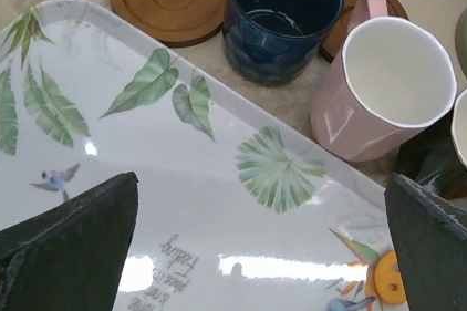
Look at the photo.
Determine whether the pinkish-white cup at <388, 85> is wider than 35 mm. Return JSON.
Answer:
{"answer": true}
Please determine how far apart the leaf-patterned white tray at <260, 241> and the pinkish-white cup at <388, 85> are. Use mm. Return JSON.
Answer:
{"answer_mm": 152}
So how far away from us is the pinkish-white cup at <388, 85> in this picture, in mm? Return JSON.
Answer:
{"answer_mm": 325}
